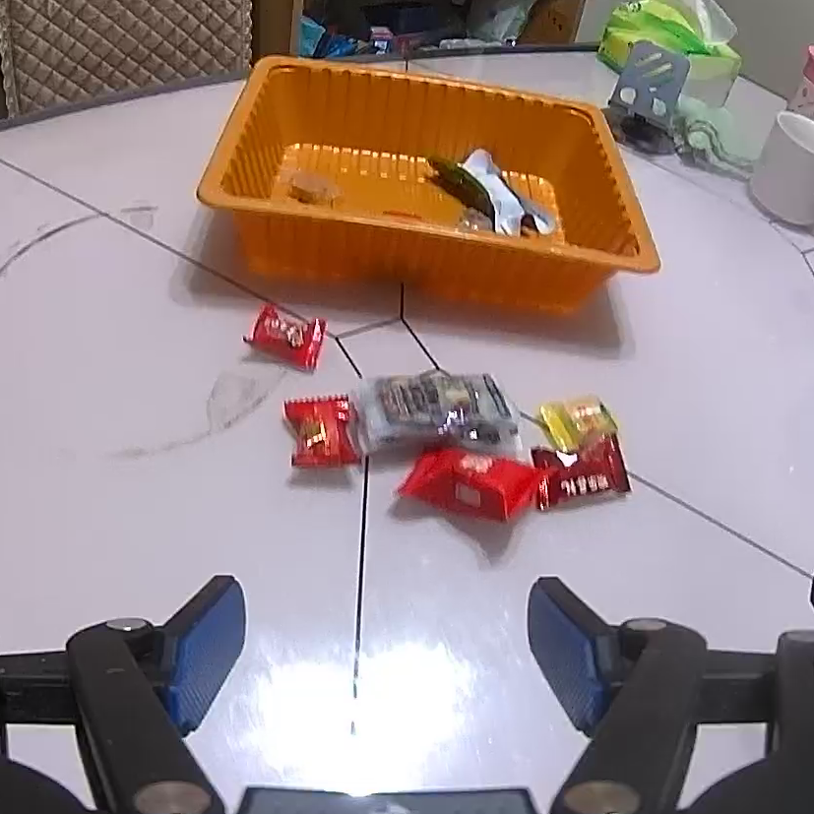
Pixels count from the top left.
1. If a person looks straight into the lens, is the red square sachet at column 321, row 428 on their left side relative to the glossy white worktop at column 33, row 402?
Yes.
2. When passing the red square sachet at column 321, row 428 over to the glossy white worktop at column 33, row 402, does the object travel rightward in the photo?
No.
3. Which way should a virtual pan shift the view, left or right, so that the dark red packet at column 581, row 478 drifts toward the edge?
Left.
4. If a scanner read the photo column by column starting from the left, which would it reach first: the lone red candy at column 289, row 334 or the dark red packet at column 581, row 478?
The lone red candy.
